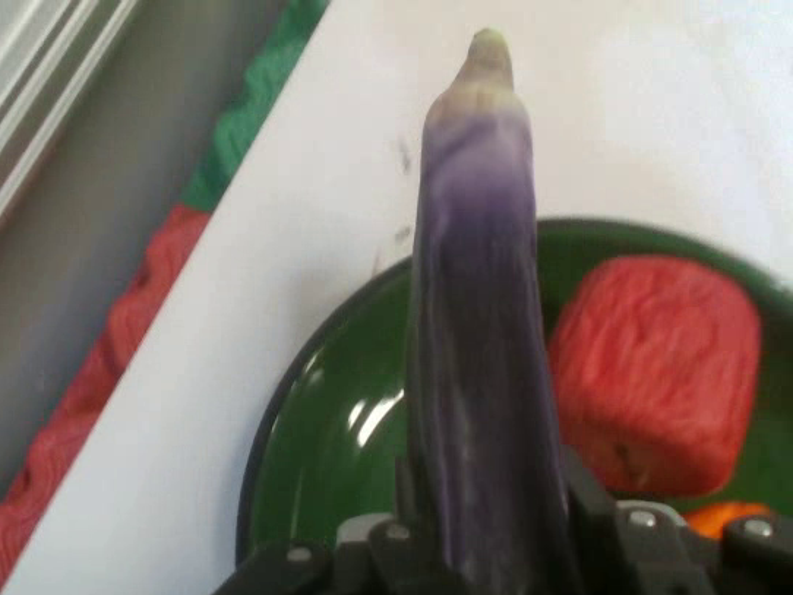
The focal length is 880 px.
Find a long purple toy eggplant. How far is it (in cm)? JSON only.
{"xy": [479, 475], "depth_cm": 16.2}
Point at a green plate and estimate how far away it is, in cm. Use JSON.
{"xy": [329, 442], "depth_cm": 31.1}
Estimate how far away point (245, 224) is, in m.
0.356
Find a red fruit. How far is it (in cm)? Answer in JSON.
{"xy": [654, 344], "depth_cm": 26.7}
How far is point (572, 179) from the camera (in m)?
0.354
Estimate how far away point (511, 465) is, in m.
0.162
